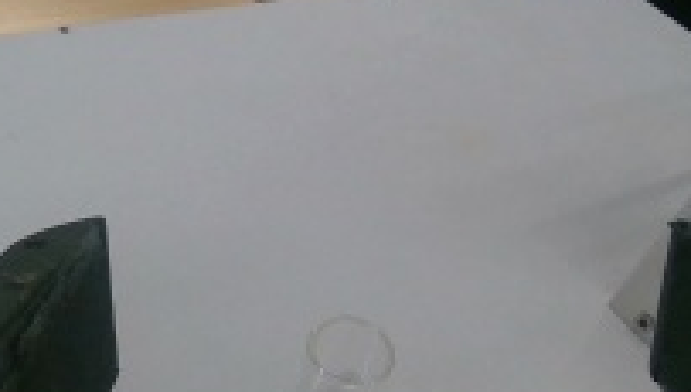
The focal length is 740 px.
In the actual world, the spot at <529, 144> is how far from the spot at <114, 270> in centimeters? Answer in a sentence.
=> Measured point to point, the spot at <529, 144> and the spot at <114, 270> are 21.8 centimetres apart.
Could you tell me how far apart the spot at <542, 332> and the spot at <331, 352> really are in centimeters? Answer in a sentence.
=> The spot at <542, 332> and the spot at <331, 352> sit about 18.3 centimetres from each other.
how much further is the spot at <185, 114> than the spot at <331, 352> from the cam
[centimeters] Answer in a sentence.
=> Depth-wise, the spot at <185, 114> exceeds the spot at <331, 352> by 21.0 centimetres.
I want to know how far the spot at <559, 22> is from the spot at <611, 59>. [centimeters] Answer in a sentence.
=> Between the spot at <559, 22> and the spot at <611, 59>, the distance is 4.5 centimetres.
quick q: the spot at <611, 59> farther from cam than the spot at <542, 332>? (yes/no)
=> yes
